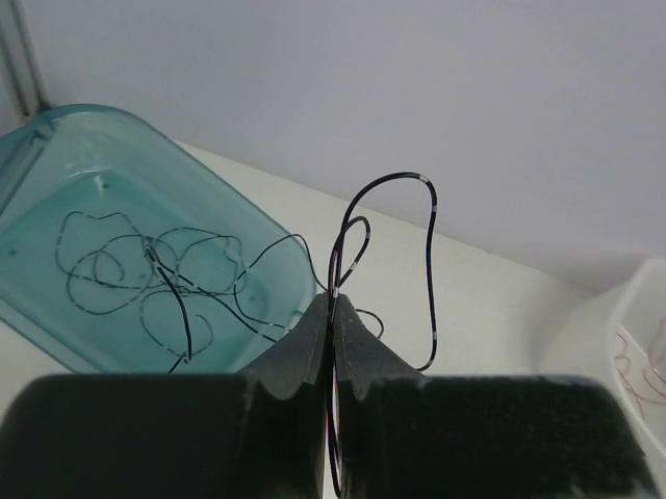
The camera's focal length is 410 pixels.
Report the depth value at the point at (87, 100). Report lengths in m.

0.551

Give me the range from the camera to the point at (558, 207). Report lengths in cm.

59.1

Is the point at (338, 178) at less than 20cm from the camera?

No.

